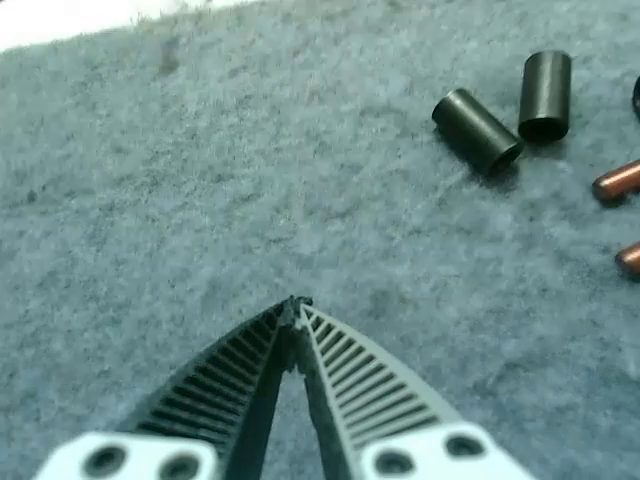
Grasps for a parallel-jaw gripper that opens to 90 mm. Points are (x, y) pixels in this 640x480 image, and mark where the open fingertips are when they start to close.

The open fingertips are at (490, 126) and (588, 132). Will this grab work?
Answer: No

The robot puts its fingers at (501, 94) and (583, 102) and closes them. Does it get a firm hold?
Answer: Yes

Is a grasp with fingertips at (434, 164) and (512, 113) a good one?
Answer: No

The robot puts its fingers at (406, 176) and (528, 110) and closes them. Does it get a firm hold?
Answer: No

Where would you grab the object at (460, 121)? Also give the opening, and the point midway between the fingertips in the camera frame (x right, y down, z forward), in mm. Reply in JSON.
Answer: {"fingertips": [[397, 94], [559, 197]], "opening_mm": 79, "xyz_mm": [61, -39, 183]}

